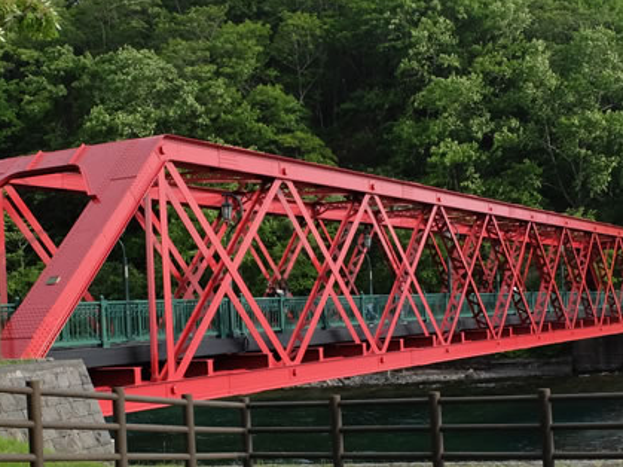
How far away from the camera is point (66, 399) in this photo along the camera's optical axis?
15505 millimetres

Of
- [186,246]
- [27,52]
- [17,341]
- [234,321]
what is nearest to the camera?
[17,341]

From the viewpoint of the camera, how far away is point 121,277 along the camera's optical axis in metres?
53.8

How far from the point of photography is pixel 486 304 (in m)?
46.4

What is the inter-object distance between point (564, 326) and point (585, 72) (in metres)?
20.6

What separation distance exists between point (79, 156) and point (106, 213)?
2.26 metres

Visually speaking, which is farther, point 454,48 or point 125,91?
point 454,48

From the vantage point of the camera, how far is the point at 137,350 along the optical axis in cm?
1910

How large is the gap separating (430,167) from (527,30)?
13118mm

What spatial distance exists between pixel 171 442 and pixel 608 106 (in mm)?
36489

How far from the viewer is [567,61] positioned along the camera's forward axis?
2420 inches

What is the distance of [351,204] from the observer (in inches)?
1154

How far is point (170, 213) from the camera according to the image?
39.8 m

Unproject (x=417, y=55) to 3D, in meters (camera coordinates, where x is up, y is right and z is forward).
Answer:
(10.42, 6.21, 61.15)

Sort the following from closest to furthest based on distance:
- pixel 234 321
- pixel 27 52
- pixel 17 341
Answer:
pixel 17 341 < pixel 234 321 < pixel 27 52

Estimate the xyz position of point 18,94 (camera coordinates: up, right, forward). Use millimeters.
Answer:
(8040, -16993, 60443)

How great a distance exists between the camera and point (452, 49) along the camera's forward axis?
6270 cm

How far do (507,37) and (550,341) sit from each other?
97.0 ft

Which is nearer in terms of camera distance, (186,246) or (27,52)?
(186,246)

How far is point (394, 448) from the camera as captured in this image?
3163 cm

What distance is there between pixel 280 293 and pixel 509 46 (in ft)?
133

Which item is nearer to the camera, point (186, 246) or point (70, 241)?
point (70, 241)

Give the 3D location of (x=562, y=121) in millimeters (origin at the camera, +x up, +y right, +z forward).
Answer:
(6159, 13834, 57007)
